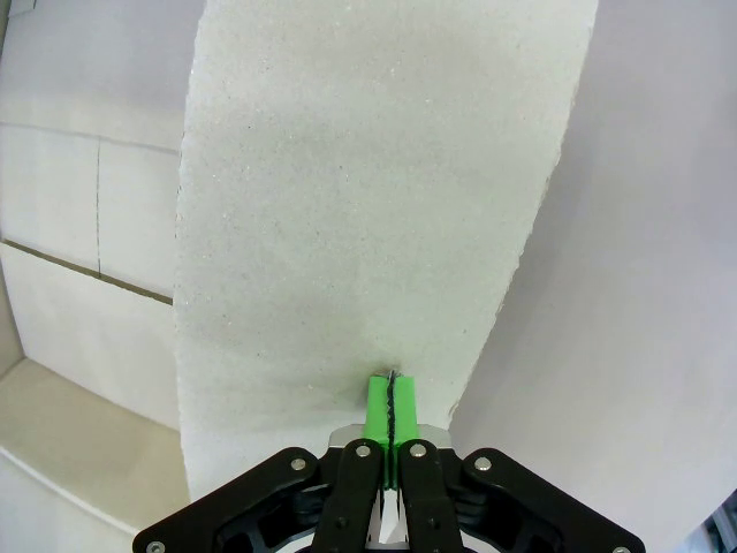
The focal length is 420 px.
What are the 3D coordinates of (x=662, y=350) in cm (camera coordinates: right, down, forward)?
(18.5, 4.0, 21.5)

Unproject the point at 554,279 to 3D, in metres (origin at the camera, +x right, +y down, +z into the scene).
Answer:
(0.098, -0.004, 0.206)

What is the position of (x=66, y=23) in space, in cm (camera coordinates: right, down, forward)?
(-18.9, -16.4, 16.9)

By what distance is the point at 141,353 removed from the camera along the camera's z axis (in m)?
0.262

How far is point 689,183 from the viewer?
17.2 cm

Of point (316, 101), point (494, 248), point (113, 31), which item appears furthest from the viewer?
point (113, 31)

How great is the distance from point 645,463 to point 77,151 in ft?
1.516

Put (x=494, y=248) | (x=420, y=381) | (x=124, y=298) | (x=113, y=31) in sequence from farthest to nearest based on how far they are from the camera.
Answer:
1. (x=124, y=298)
2. (x=113, y=31)
3. (x=420, y=381)
4. (x=494, y=248)

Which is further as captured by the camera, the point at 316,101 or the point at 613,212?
the point at 613,212

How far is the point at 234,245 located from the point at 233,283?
12 mm

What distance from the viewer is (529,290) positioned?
0.693 ft

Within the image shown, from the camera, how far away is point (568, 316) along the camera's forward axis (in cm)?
21.4

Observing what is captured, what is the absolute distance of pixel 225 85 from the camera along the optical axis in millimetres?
90

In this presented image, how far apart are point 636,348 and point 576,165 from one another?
4.76 inches

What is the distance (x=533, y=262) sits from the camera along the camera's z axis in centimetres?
20.5

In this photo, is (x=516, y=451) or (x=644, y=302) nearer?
(x=644, y=302)

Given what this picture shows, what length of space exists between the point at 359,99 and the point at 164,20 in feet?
0.528

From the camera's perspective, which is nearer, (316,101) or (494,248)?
(316,101)

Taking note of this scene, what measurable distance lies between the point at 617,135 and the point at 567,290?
87mm

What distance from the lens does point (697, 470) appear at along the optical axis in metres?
0.258

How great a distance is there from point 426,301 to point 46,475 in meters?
0.301

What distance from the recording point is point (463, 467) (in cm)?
9.3

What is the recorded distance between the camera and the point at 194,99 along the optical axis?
0.297 feet
